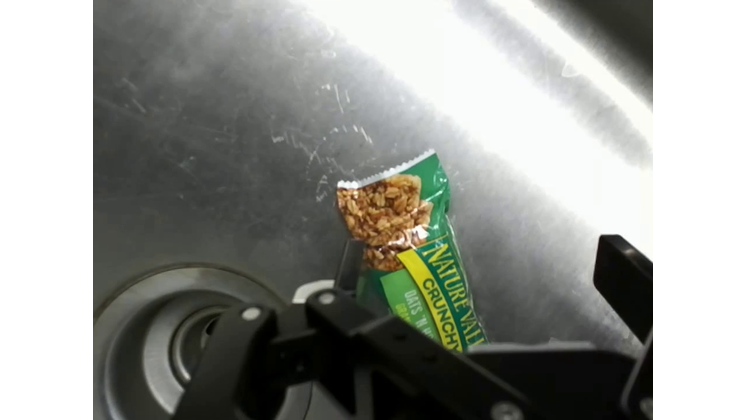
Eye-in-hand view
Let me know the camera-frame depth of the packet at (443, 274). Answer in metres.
0.188 m
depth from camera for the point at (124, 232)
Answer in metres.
0.213 m
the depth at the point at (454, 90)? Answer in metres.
0.202 m
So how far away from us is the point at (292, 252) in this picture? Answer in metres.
0.212 m
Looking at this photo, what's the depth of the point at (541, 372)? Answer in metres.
0.086 m
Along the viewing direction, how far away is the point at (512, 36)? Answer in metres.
0.199 m
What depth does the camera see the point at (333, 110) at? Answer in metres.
0.204 m
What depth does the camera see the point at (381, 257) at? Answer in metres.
0.189 m
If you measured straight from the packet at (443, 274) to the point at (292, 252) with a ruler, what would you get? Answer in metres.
0.075 m
